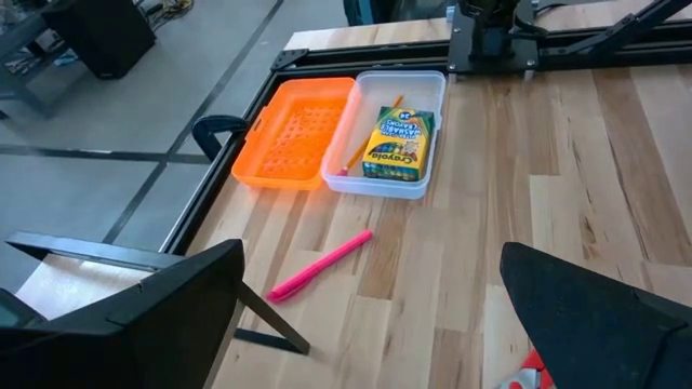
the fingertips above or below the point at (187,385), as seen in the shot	Above
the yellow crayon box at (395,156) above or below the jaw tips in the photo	Above
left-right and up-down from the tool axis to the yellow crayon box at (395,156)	Right 47mm, down 44mm
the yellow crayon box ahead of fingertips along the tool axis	331mm
